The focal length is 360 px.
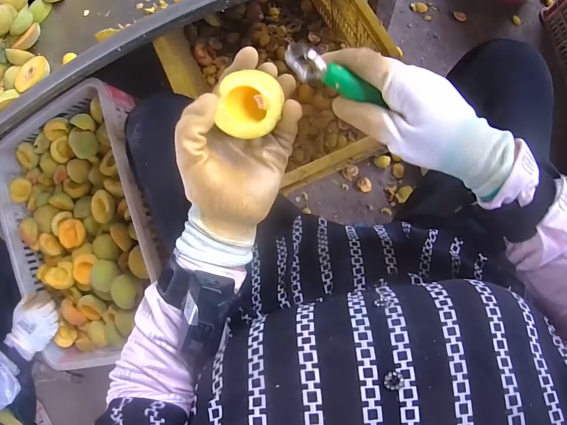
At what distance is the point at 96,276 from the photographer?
62.2 cm

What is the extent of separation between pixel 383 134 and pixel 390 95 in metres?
0.029

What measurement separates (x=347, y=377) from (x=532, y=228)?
0.174 m

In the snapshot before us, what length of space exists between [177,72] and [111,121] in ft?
0.469

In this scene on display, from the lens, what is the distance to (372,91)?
0.823 ft

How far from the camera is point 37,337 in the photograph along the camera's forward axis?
590mm

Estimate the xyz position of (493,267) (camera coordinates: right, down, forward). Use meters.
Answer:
(0.230, 0.054, 0.343)

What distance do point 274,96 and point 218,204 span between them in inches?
3.81

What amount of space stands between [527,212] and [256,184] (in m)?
0.218

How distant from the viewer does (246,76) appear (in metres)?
0.274

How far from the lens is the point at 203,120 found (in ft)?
0.872

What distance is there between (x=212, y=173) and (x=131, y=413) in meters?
0.199

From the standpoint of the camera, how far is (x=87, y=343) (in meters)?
0.667

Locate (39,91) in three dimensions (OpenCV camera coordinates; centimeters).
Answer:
(-33.9, -18.4, 41.2)

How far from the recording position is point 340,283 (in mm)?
318

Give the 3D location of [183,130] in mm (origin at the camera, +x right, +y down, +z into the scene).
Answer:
(-74, -63, 262)

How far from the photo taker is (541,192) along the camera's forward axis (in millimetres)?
215

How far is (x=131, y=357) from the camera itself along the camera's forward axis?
0.279 metres
